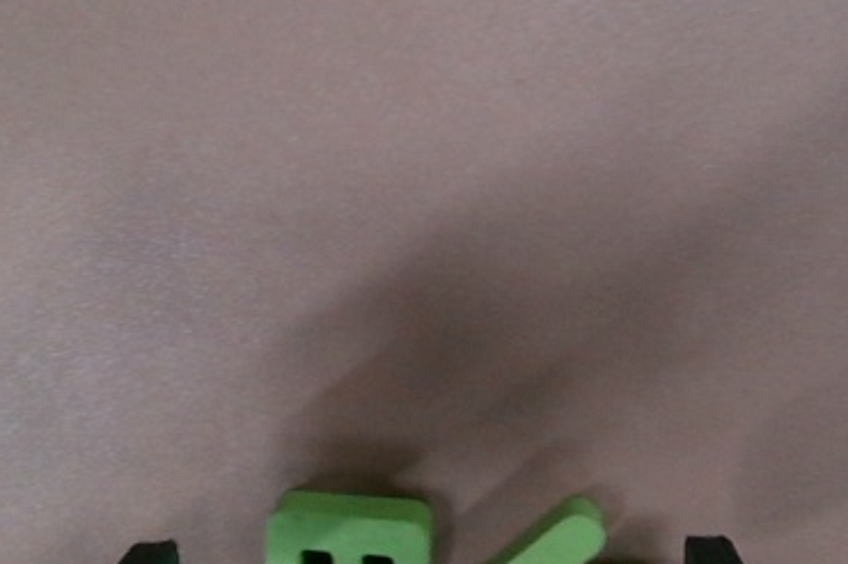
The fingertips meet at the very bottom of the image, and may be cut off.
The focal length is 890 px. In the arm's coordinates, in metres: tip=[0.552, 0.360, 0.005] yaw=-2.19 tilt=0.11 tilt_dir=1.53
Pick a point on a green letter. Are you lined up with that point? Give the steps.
Green letter: at (344, 553)
Spot straight below the gripper: (435, 547)
Gap right in the picture ≈ -0.017 m
Gap up in the picture ≈ -0.002 m
Picture right, in the arm's axes = (cos(yaw), sin(yaw)) = (cos(-2.19), sin(-2.19)) = (-0.580, -0.814)
Picture up, in the arm's axes = (-sin(yaw), cos(yaw)) = (0.814, -0.580)
Move = gap right × picture right + gap up × picture up = -0.017 × (-0.580, -0.814) + (-0.002) × (0.814, -0.580) = (0.008, 0.015) m
New position = tip + move = (0.552, 0.360) + (0.008, 0.015) = (0.560, 0.375) m
Distance to move = √(0.008² + 0.015²) = 0.017 m
Lined up (within 0.02 m)? 0.017 < 0.02, so yes
